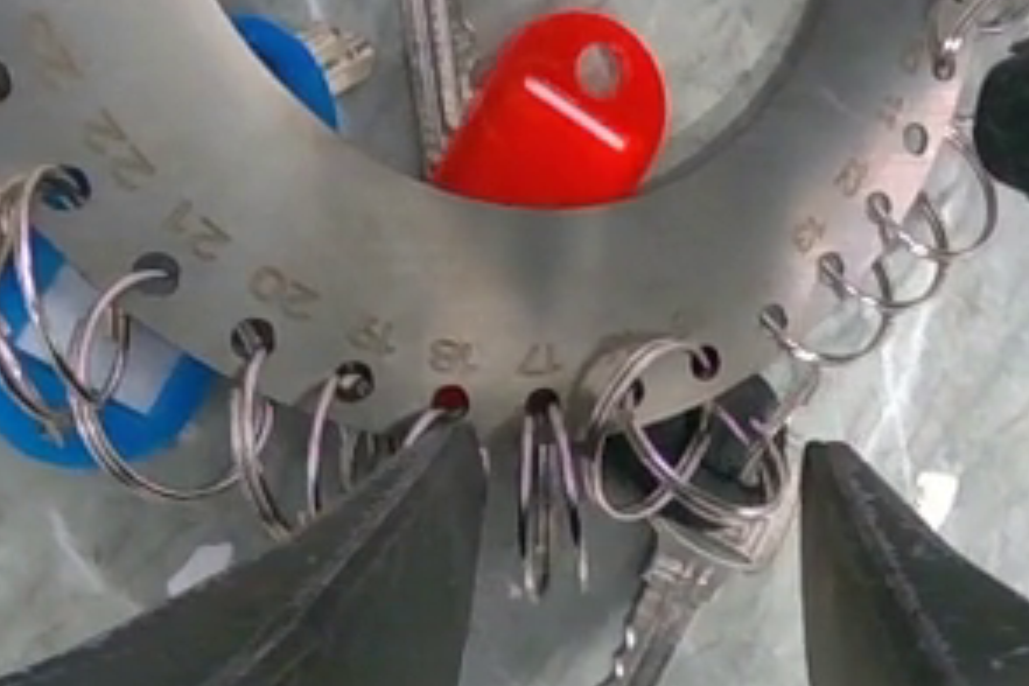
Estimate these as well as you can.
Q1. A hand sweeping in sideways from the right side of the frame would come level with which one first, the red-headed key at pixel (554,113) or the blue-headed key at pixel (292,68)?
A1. The red-headed key

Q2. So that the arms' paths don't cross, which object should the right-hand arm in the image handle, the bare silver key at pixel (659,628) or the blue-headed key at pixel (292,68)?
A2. The bare silver key

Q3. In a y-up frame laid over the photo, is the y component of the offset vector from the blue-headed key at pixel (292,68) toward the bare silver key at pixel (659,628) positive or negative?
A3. Negative

